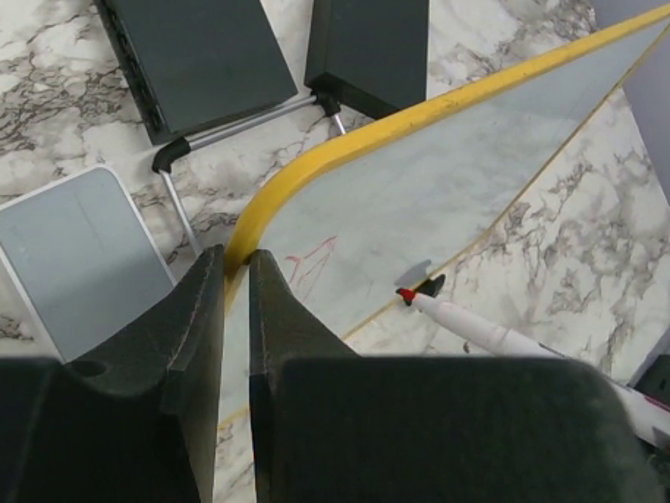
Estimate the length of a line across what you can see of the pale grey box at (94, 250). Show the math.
True size ≈ 6.7 cm
Endpoints: (19, 292), (143, 224)
Size in pixels = √((143 - 19)² + (292 - 224)²) = 141 px
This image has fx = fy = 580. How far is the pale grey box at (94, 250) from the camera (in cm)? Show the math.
Depth = focal length · true size / size in pixels = 580 · 6.7 / 141 = 27.6 cm
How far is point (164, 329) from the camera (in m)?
0.09
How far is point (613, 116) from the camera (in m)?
0.68
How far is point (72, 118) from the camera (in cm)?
30.9
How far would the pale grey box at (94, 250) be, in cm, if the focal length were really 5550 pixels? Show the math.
Depth = focal length · true size / size in pixels = 5550 · 6.7 / 141 = 263.7 cm
